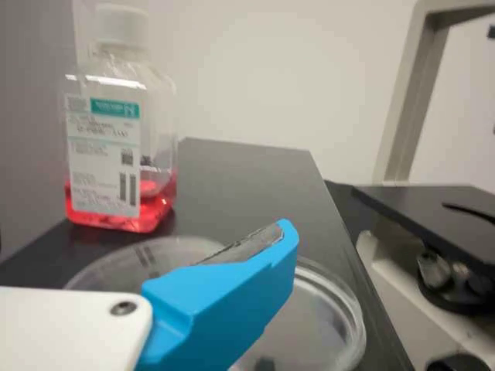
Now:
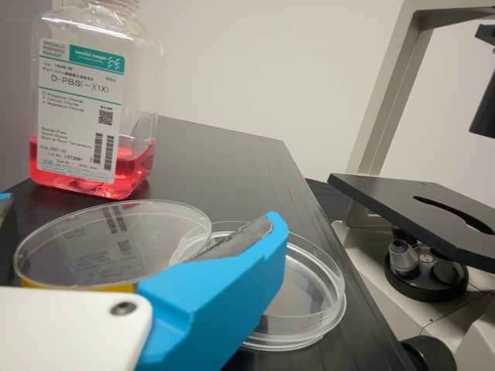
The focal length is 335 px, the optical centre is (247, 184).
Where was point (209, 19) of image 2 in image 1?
[231, 36]
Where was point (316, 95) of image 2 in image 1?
[343, 98]
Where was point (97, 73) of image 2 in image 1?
[116, 120]
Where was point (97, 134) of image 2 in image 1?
[120, 175]
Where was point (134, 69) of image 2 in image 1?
[148, 113]
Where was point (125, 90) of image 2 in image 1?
[142, 133]
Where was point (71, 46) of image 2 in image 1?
[91, 99]
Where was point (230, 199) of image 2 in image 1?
[251, 221]
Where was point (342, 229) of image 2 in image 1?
[370, 241]
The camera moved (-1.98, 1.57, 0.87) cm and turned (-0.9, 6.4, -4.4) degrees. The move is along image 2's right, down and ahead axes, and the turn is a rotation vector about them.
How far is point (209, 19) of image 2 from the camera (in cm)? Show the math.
Match in image 1: (231, 36)
Lens distortion: small
With the camera's turn undone = (231, 36) rotated by (0.9, -6.4, 4.4) degrees = (205, 26)
Disparity in y = 26 − 19 = 7 px, too small to triangulate
Estimated depth ≈ 107.1 cm
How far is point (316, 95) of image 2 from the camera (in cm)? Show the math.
Match in image 1: (343, 98)
Lens distortion: small
With the camera's turn undone = (343, 98) rotated by (0.9, -6.4, 4.4) degrees = (310, 101)
Disparity in x = 310 − 316 = -6 px, too small to triangulate
Estimated depth ≈ 115.6 cm
